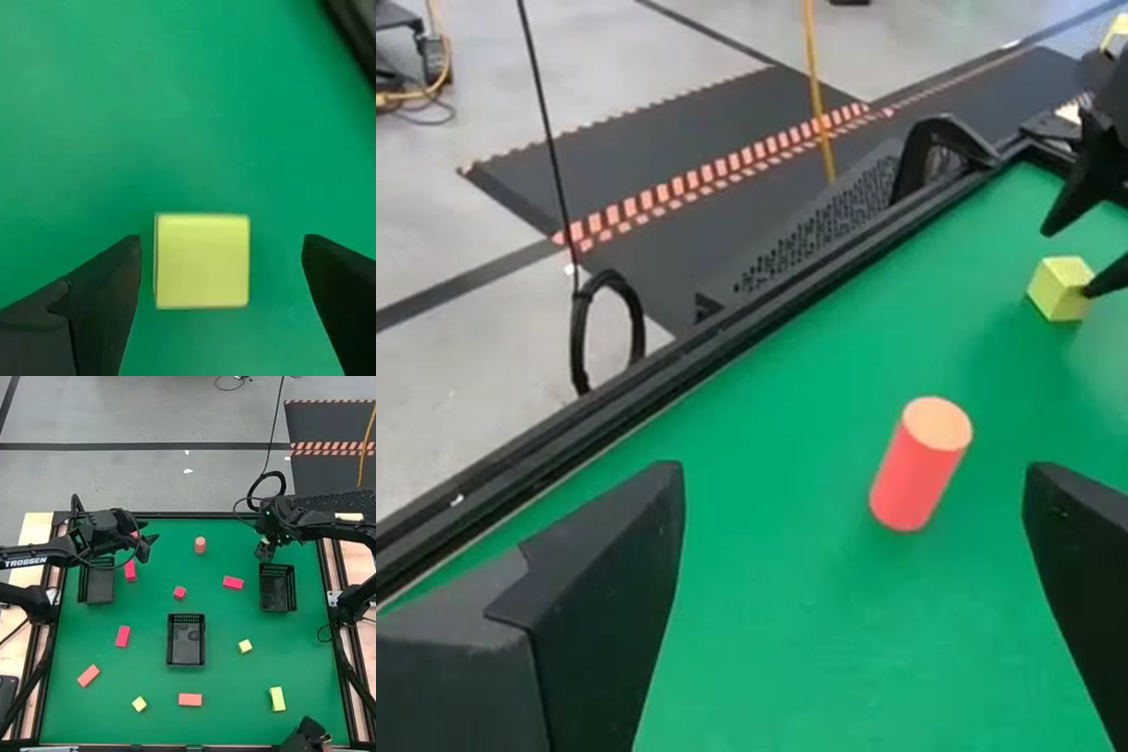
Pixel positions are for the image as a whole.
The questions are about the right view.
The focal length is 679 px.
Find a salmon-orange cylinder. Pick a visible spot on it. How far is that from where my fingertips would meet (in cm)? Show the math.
Where the fingertips would meet: at (851, 500), depth ≈ 11.0 cm
Salmon-orange cylinder: at (919, 464), depth ≈ 28.3 cm
Forward = object depth − fingertip depth = 28.3 − 11.0 = 17.3 cm
Right of the fingertips ≈ 4.5 cm
Down from the fingertips ≈ 1.5 cm
Distance = √(forward² + right² + down²) = √(17.3² + 4.5² + 1.5²) = 17.9 cm
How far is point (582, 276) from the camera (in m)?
1.694
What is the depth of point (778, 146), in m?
2.305
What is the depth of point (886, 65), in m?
3.004
